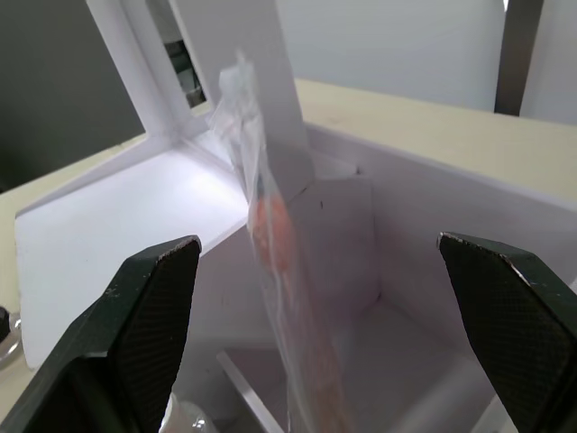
Need depth of pixel x=301, y=198 from the camera. about 16.3 cm
Nearer to camera: pixel x=556, y=247, or pixel x=131, y=288? pixel x=131, y=288
Judging by depth only, is pixel x=170, y=104 nearer to the viewer than pixel x=105, y=295? True or false? false
